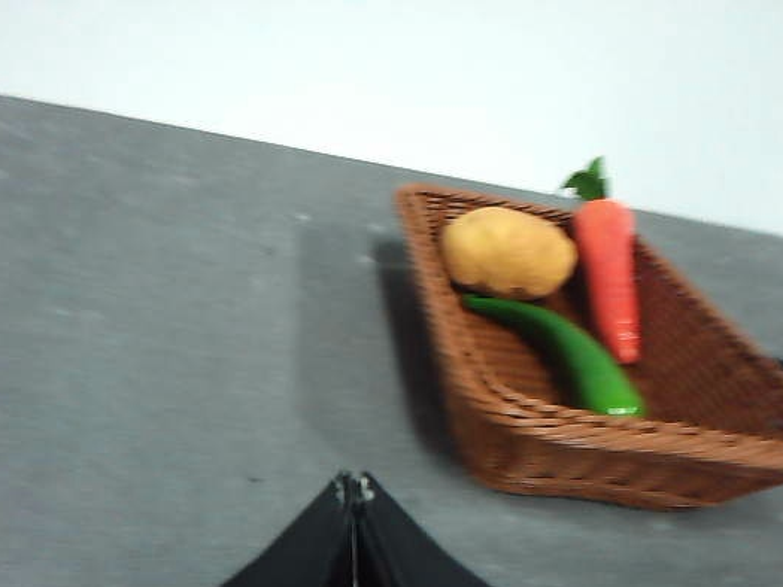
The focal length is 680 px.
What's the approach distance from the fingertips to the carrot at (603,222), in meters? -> 0.382 m
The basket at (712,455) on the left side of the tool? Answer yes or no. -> no
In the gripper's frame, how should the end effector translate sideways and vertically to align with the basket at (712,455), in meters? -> right 0.151 m and down 0.067 m
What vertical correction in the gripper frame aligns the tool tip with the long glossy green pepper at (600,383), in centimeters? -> down 6.7 cm
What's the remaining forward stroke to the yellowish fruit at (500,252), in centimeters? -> 34.0 cm
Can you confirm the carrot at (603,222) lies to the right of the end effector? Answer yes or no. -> yes
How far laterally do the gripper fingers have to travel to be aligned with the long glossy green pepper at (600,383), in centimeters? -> right 13.0 cm
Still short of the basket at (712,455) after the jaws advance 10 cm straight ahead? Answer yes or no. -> yes
